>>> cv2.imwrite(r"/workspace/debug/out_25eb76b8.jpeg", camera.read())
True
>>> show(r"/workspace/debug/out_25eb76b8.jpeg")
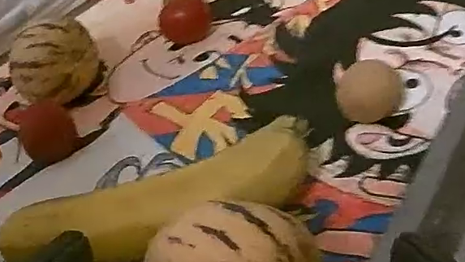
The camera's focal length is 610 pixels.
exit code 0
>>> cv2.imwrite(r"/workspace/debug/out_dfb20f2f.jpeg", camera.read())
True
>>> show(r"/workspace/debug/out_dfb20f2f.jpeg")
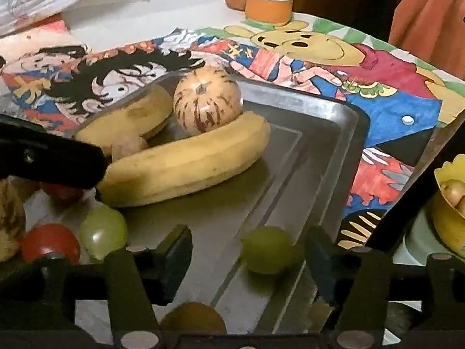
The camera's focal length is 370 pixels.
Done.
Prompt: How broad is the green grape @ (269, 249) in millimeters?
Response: 29 mm

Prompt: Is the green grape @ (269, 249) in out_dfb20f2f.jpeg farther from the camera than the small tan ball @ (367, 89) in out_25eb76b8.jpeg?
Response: No

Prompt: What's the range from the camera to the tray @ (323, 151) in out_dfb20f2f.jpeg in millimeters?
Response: 276 mm

